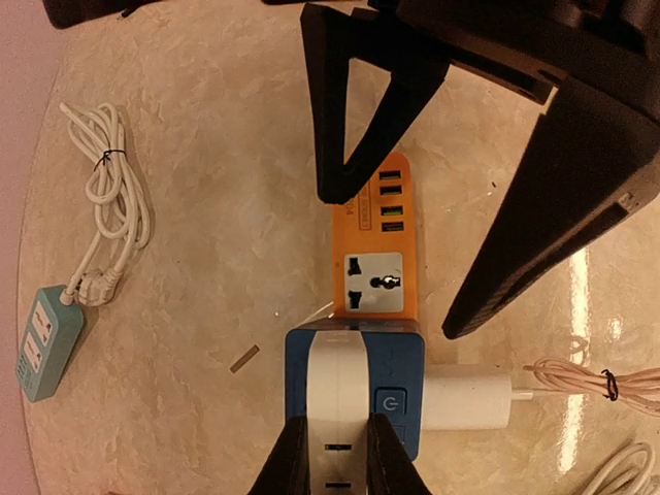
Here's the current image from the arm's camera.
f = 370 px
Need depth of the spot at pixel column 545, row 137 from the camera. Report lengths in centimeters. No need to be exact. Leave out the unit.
6
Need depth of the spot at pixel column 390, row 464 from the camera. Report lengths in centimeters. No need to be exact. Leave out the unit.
7
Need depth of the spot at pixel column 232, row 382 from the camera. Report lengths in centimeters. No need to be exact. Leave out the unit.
26
